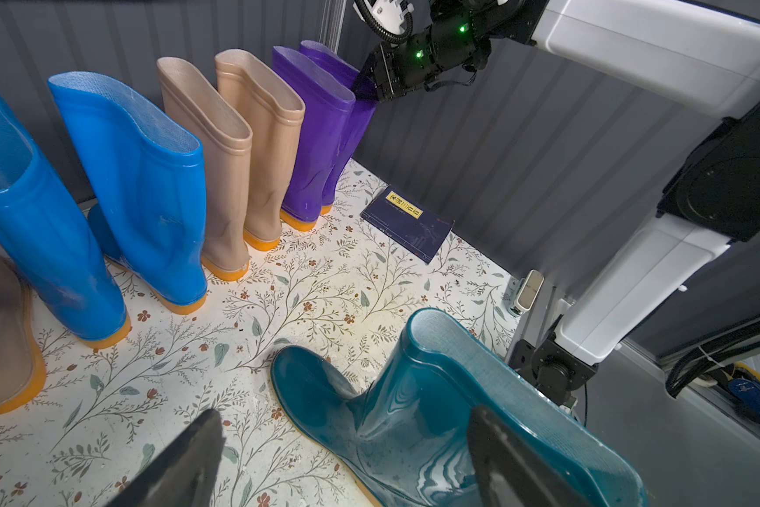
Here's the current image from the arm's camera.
Right now, the glossy purple rubber boot seen at (330, 100) is 40.5 centimeters from the gripper tips.
To aim the arm at the blue boot seen at (140, 155), jog it 19.1 centimeters left and 4.0 centimeters up.
The sideways correction needed to align the end effector with the corner beige boot seen at (199, 109) is 15.0 centimeters left.
The gripper's remaining advance to be level with the corner beige boot seen at (199, 109) is 27.6 centimeters.
In the pointing direction, the distance still to close between the jaws and the blue boot seen at (140, 155) is 22.5 centimeters.
